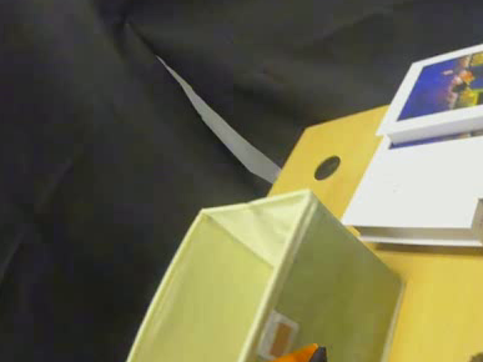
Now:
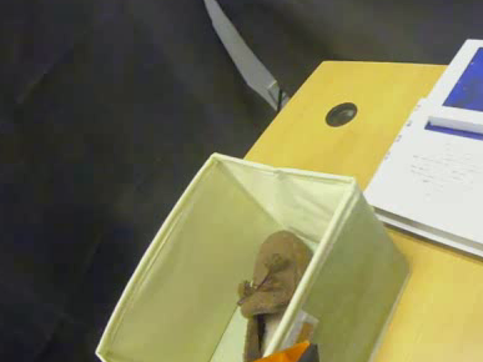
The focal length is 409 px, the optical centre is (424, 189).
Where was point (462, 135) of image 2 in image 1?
[422, 143]
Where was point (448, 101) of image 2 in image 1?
[401, 116]
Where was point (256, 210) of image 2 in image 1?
[250, 256]
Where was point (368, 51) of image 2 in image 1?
[340, 107]
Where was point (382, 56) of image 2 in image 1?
[356, 110]
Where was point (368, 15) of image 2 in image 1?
[331, 74]
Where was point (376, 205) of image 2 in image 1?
[353, 223]
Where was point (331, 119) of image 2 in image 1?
[318, 174]
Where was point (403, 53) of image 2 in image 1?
[369, 99]
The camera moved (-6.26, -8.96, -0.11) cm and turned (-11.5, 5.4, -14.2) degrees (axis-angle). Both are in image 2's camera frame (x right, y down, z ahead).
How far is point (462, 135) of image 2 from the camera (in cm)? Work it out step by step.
Same point in image 1: (422, 143)
Lens distortion: too large to triangulate
Estimated depth: about 44.7 cm
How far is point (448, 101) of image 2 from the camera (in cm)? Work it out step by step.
Same point in image 1: (401, 116)
Lens distortion: too large to triangulate
Estimated depth: about 45.1 cm
